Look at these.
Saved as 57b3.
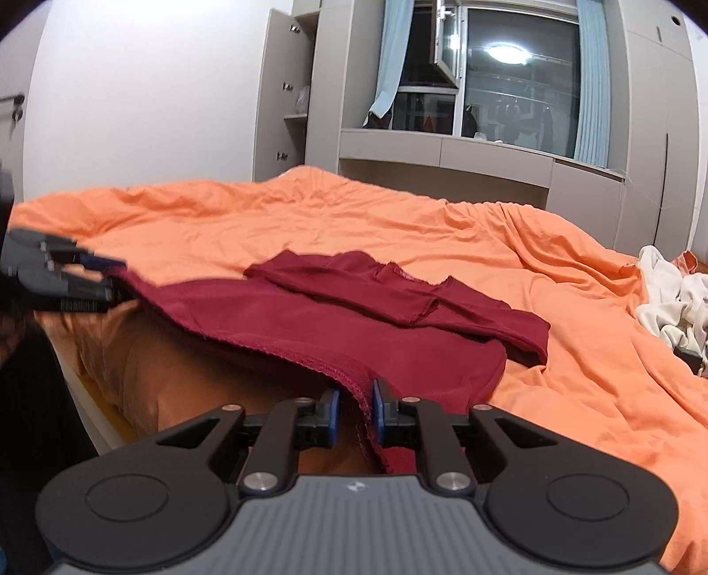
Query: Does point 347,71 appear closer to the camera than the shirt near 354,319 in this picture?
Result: No
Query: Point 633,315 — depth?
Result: Roughly 0.503m
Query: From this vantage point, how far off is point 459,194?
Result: Roughly 1.893m
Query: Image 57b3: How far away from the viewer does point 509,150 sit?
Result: Roughly 1.547m
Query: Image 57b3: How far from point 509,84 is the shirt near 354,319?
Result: Roughly 2.761m
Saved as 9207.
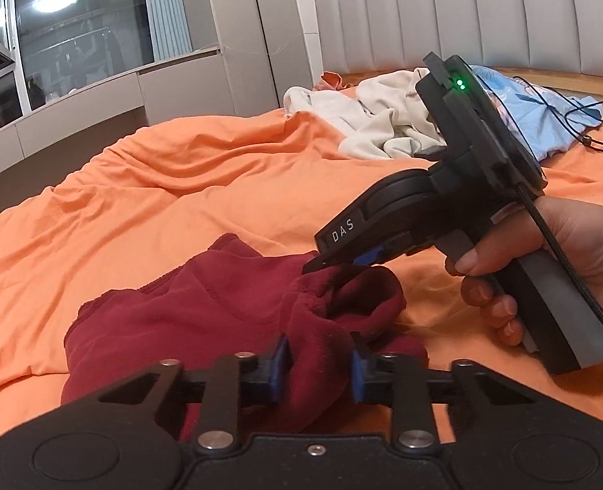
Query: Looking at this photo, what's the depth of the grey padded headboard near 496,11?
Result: Roughly 0.678m
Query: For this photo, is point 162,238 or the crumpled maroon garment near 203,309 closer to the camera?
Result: The crumpled maroon garment near 203,309
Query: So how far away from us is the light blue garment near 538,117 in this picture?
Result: Roughly 0.460m
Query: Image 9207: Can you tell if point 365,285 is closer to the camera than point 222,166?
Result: Yes
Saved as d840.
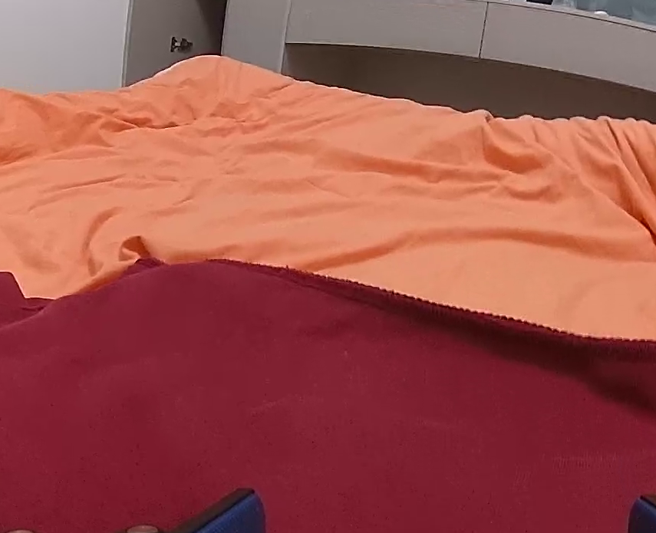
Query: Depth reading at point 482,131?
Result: Roughly 0.816m
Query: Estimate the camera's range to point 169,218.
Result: Roughly 0.571m
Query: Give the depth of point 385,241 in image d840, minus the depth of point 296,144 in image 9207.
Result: -0.229m
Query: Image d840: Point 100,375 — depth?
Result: Roughly 0.252m
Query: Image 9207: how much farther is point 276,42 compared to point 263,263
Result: Roughly 1.423m
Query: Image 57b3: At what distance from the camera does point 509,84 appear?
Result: Roughly 2.025m
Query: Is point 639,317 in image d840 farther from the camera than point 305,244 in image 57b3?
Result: No
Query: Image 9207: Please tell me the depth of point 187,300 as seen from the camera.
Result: Roughly 0.232m
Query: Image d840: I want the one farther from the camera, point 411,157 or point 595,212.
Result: Point 411,157
